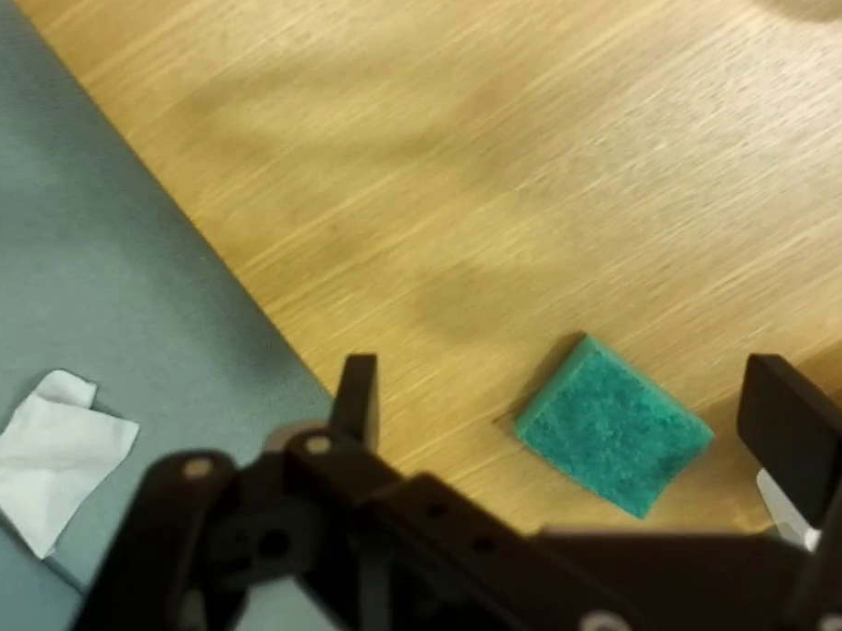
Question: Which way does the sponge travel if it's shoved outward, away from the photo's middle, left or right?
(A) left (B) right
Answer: B

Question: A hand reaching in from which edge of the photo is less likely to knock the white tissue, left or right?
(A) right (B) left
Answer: A

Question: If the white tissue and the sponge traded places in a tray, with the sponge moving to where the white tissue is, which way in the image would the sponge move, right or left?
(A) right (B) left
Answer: B

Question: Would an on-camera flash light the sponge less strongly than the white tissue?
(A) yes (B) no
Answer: B

